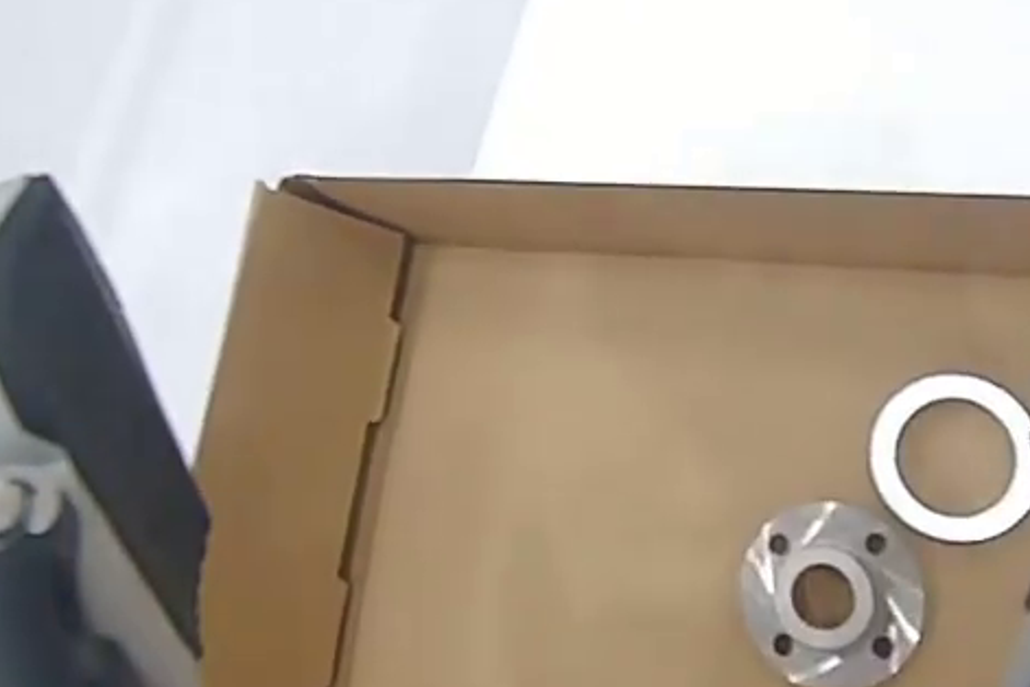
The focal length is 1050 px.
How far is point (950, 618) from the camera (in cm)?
30.9
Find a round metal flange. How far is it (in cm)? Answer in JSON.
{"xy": [814, 545], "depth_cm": 32.0}
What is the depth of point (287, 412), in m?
0.350
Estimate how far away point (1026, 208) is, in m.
0.284
